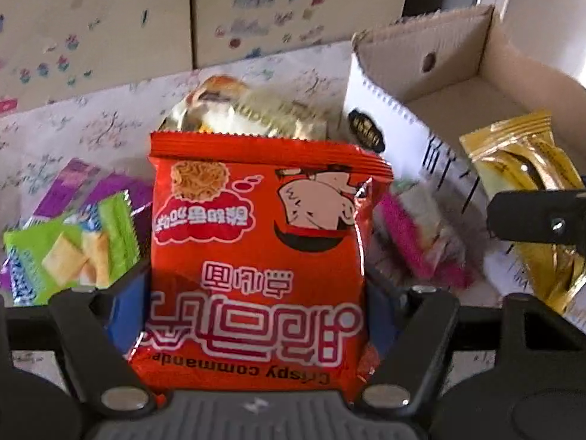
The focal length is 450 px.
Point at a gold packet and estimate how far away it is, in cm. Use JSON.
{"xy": [222, 105], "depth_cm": 31.2}
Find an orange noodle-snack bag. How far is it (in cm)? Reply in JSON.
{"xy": [259, 224], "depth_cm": 13.6}
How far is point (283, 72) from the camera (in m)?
0.44
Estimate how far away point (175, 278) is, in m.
0.13
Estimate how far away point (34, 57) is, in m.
0.36
